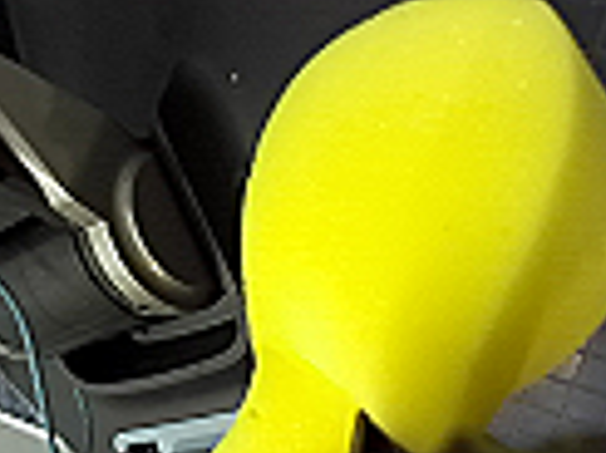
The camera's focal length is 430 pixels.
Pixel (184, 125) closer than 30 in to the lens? Yes.
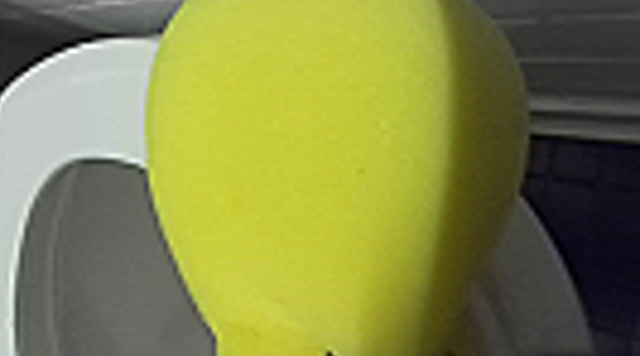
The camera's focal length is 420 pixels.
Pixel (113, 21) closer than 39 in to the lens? Yes.
